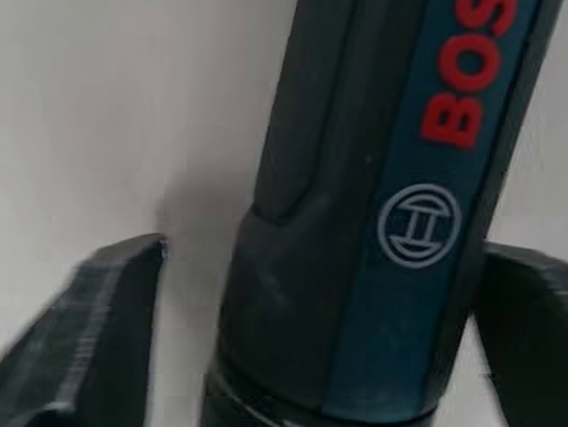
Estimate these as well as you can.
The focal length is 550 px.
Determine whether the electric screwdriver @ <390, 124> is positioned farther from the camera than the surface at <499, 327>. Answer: No
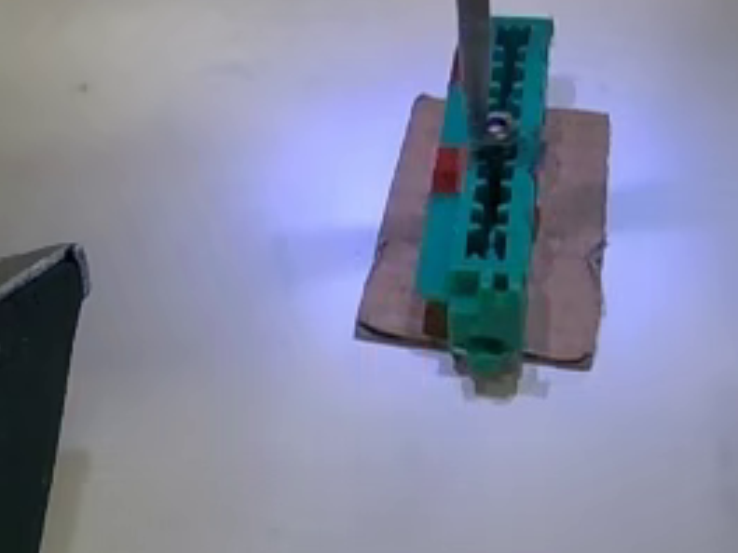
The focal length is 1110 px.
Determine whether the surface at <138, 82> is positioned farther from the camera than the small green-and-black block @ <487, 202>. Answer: Yes
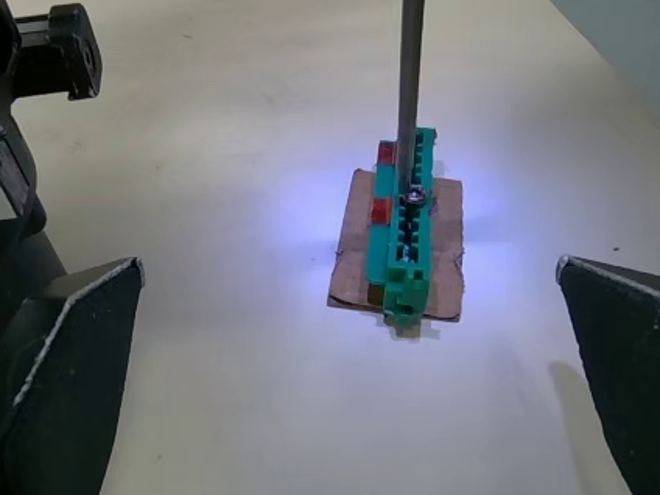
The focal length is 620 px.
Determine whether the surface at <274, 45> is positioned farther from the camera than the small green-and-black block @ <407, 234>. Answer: Yes
